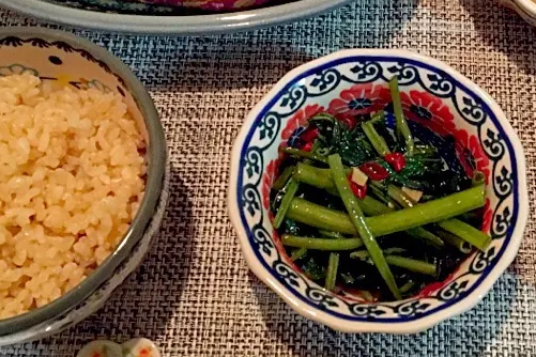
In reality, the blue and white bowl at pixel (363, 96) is 10.9 centimetres wide.
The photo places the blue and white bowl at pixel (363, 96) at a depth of 39.4 centimetres.
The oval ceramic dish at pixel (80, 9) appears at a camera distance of 42.2 centimetres.
